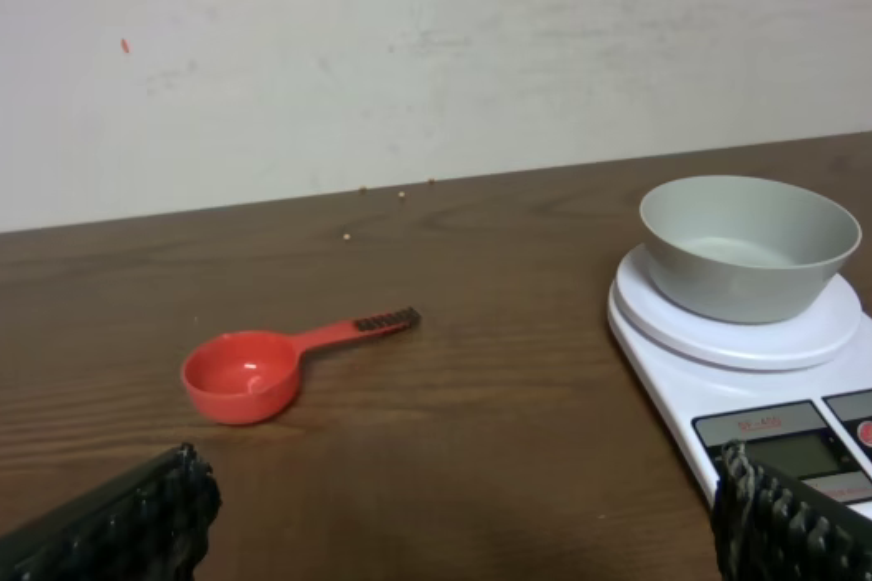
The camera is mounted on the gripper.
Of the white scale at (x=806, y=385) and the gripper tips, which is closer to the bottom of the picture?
the gripper tips

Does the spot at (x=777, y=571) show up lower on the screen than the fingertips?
yes

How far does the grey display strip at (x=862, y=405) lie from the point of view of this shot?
27.3 centimeters

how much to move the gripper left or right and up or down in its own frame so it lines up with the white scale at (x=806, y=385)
right: 18.1 centimeters and down: 9.5 centimeters

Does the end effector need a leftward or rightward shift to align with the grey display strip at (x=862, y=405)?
right

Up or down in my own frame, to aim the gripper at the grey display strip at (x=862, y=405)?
down

